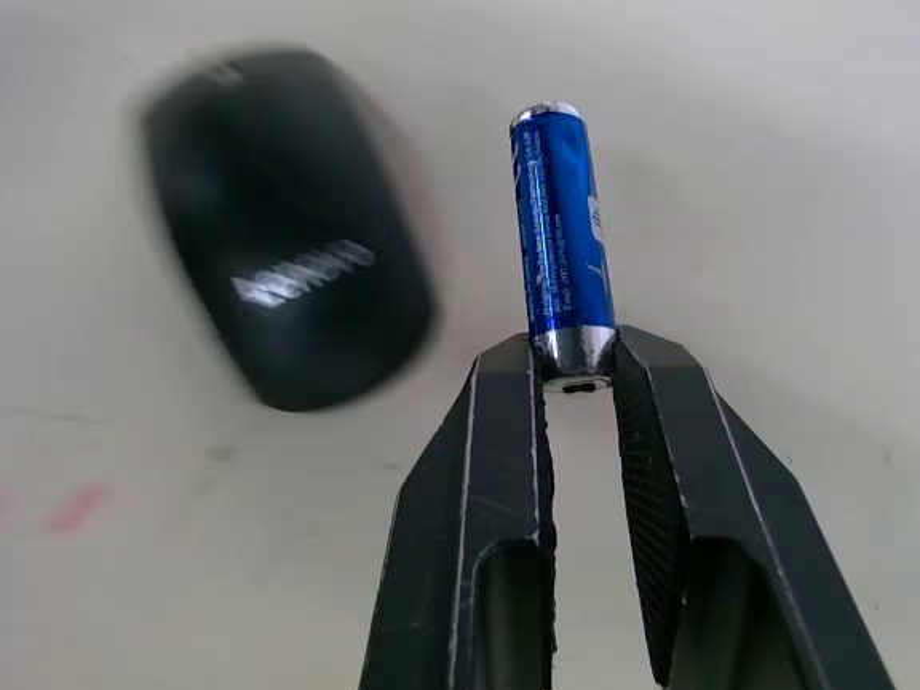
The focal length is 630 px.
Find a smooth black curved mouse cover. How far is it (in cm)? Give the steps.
Position in the image: (289, 235)
Edge pixels: (187, 274), (387, 185)
Apparent size = √((387 − 187)² + (274 − 185)²) = 219 px
Real size ≈ 5.1 cm
Depth = focal length × real size / apparent size = 630 × 5.1 / 219 = 14.7 cm
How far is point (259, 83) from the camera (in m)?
0.17
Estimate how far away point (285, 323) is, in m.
0.14
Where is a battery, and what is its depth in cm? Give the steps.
Position in the image: (569, 304)
Edge pixels: (523, 251), (602, 242)
Apparent size = √((602 − 523)² + (251 − 242)²) = 80 px
Real size ≈ 1.3 cm
Depth = focal length × real size / apparent size = 630 × 1.3 / 80 = 10.2 cm
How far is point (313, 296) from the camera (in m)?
0.14
